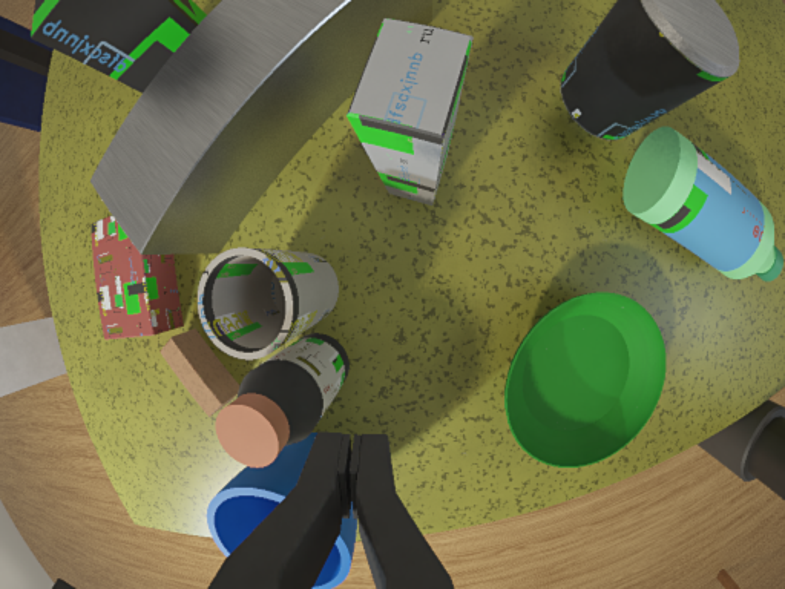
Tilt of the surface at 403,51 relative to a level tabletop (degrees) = 0
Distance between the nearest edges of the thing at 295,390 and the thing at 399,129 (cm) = 10.2
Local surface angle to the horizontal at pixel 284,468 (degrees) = 85
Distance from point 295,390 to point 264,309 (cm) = 7.6
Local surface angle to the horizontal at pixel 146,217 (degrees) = 0
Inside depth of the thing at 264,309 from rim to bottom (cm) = 7.8
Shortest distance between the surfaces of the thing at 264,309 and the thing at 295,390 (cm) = 0.6
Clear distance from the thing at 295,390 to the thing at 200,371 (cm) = 4.6
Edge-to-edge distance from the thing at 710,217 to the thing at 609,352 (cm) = 5.1
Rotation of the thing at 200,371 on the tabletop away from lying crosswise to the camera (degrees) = 49
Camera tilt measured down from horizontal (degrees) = 82
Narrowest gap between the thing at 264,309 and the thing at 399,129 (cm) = 5.9
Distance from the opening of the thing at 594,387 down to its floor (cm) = 2.4
